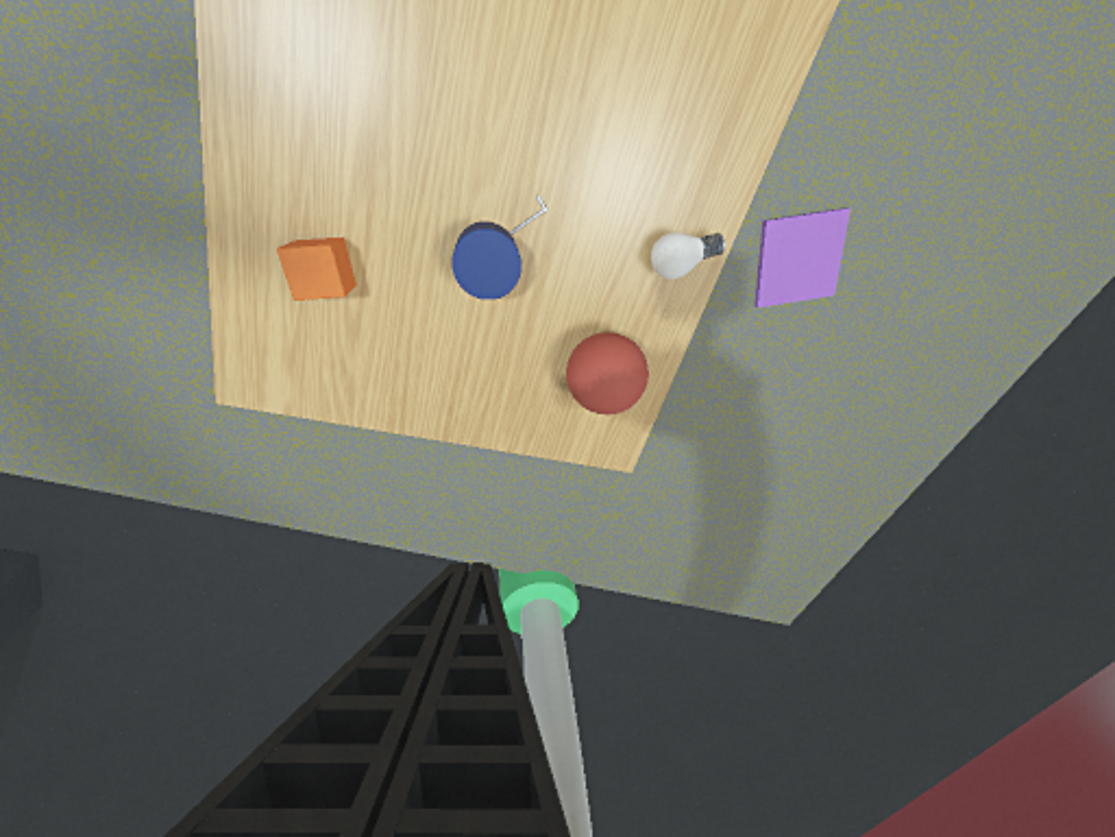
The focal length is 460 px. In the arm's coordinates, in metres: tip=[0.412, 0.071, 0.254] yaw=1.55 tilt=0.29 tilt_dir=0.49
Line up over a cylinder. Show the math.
Cylinder: at (486, 260)
Going straight down, the gripper lands at: (479, 287)
Offset right in the image ≈ 0.006 m
Offset up in the image ≈ 0.018 m
Image right, in the arm's axes = (cos(yaw), sin(yaw)) = (cos(1.55), sin(1.55)) = (0.021, 1.000)
Image up, in the arm's axes = (-sin(yaw), cos(yaw)) = (-1.000, 0.021)
Move = offset right × image right + offset up × image up = 0.006 × (0.021, 1.000) + 0.018 × (-1.000, 0.021) = (-0.018, 0.006) m
New position = tip + move = (0.412, 0.071) + (-0.018, 0.006) = (0.394, 0.077) m
Distance to move = √((-0.018)² + 0.006²) = 0.019 m
Lined up already (within 0.02 m)? 0.019 < 0.02, so yes
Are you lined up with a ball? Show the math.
Ball: at (606, 373)
Going straight down, the gripper lands at: (479, 287)
Offset right in the image ≈ 0.087 m
Offset up in the image ≈ -0.062 m
Image right, in the arm's axes = (cos(yaw), sin(yaw)) = (cos(1.55), sin(1.55)) = (0.021, 1.000)
Image up, in the arm's axes = (-sin(yaw), cos(yaw)) = (-1.000, 0.021)
Move = offset right × image right + offset up × image up = 0.087 × (0.021, 1.000) + (-0.062) × (-1.000, 0.021) = (0.064, 0.086) m
New position = tip + move = (0.412, 0.071) + (0.064, 0.086) = (0.476, 0.157) m
Distance to move = √(0.064² + 0.086²) = 0.107 m
Lined up (within 0.02 m)? 0.107 ≥ 0.02, so no
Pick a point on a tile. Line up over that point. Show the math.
Tile: at (800, 256)
Going straight down, the gripper lands at: (479, 287)
Offset right in the image ≈ 0.260 m
Offset up in the image ≈ 0.005 m
Image right, in the arm's axes = (cos(yaw), sin(yaw)) = (cos(1.55), sin(1.55)) = (0.021, 1.000)
Image up, in the arm's axes = (-sin(yaw), cos(yaw)) = (-1.000, 0.021)
Move = offset right × image right + offset up × image up = 0.260 × (0.021, 1.000) + 0.005 × (-1.000, 0.021) = (0.000, 0.260) m
New position = tip + move = (0.412, 0.071) + (0.000, 0.260) = (0.412, 0.331) m
Distance to move = √(0.000² + 0.260²) = 0.260 m
Lined up already (within 0.02 m)? 0.260 ≥ 0.02, so no
